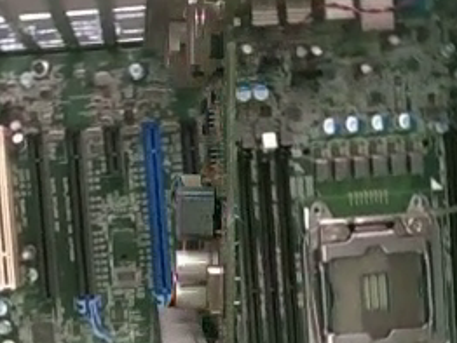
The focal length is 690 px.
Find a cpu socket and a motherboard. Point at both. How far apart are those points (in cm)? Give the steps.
Cpu socket: pixel (372, 265), depth ≈ 37.1 cm
Motherboard: pixel (388, 312), depth ≈ 37.3 cm
Gap across the image ≈ 2.7 cm
Depth gap = 37.3 - 37.1 = 0.2 cm
Distance = √(gap across the image² + depth gap²) = √(2.7² + 0.2²) = 2.7 cm
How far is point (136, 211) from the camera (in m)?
0.370
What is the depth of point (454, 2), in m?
0.368
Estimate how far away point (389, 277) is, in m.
0.372
